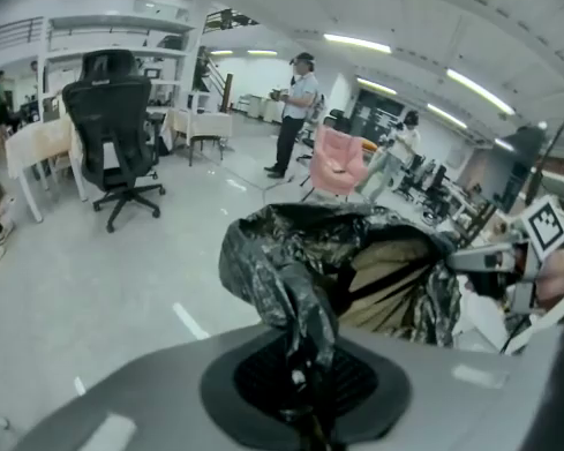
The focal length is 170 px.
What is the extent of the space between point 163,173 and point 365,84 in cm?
623.0

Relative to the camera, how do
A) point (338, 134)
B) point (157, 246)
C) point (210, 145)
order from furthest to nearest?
point (210, 145) > point (338, 134) > point (157, 246)

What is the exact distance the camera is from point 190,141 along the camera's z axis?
186.8cm

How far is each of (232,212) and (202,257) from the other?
22.51 inches

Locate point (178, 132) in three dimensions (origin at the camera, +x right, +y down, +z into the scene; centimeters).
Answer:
(-141.0, -127.0, 205.0)

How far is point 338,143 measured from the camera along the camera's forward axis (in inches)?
82.64

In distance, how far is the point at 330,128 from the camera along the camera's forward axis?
2057mm

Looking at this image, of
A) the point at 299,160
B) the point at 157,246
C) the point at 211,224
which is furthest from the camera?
the point at 299,160

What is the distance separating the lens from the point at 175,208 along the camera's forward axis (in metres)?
1.424

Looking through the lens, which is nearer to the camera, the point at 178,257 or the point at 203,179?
the point at 178,257

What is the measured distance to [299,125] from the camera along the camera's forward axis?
6.517 feet

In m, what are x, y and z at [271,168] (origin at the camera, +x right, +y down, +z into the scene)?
(-0.156, -0.828, 2.496)

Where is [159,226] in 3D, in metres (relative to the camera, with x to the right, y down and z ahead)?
(-0.949, -0.001, 1.215)

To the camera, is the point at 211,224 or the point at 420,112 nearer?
the point at 211,224

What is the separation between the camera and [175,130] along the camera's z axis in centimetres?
208.4

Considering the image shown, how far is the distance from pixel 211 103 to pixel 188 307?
240.1cm

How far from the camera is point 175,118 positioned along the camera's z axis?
1836 mm

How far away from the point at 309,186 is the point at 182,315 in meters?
2.202

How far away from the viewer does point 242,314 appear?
876mm

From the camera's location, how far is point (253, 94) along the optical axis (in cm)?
493.7

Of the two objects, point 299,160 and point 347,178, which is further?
point 299,160

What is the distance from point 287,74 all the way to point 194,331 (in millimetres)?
6036

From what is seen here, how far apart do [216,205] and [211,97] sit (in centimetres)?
157.4
